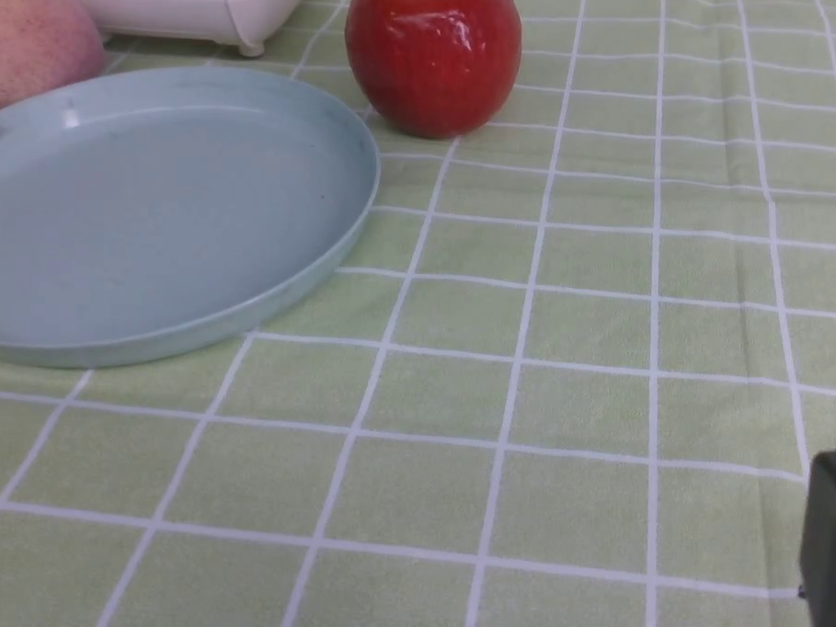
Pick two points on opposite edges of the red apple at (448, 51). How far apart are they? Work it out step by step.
Real span ≈ 7.6 cm
Opposite edges: (348, 51), (521, 51)
Apparent span = 521 − 348 = 173 px
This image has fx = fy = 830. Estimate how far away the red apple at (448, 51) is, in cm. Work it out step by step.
Depth = focal length × real span / apparent span = 830 × 7.6 / 173 = 36.5 cm
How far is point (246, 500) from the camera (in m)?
0.248
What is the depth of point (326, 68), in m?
0.445
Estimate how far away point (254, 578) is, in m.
0.230
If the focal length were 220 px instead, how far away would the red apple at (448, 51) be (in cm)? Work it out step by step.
Depth = focal length × real span / apparent span = 220 × 7.6 / 173 = 9.7 cm
